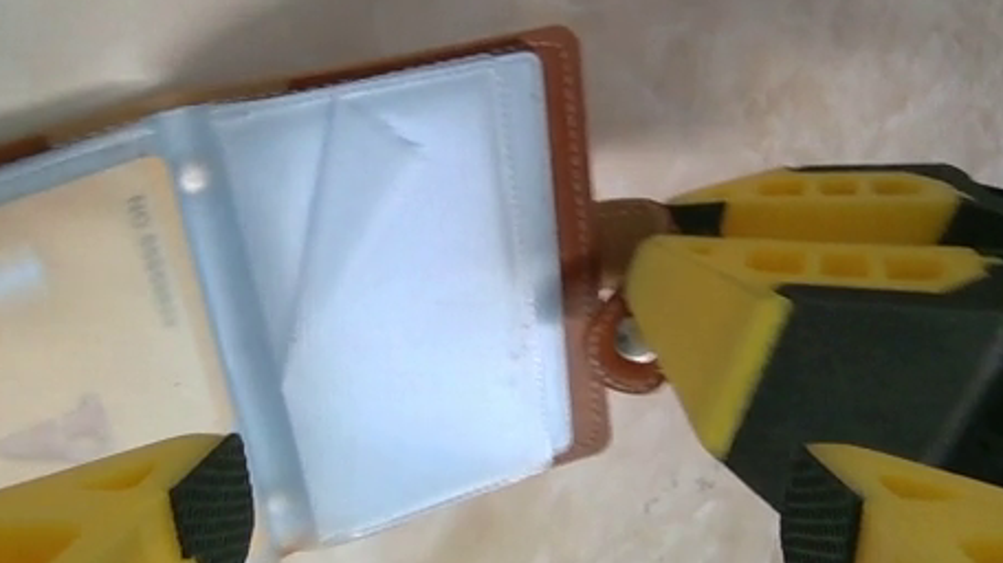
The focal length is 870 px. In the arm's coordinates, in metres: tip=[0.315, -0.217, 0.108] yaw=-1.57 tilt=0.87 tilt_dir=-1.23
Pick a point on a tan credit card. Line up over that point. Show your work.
Tan credit card: pixel (25, 339)
Going straight down, the gripper lands at: (153, 297)
Error right in the picture ≈ -0.019 m
Error up in the picture ≈ -0.005 m
Picture right, in the arm's axes = (cos(yaw), sin(yaw)) = (cos(-1.57), sin(-1.57)) = (0.001, -1.000)
Picture up, in the arm's axes = (-sin(yaw), cos(yaw)) = (1.000, 0.001)
Move = error right × picture right + error up × picture up = -0.019 × (0.001, -1.000) + (-0.005) × (1.000, 0.001) = (-0.005, 0.019) m
New position = tip + move = (0.315, -0.217) + (-0.005, 0.019) = (0.310, -0.198) m
Distance to move = √((-0.005)² + 0.019²) = 0.01965 m
Lined up already (within 0.02 m)? 0.01965 < 0.02, so yes
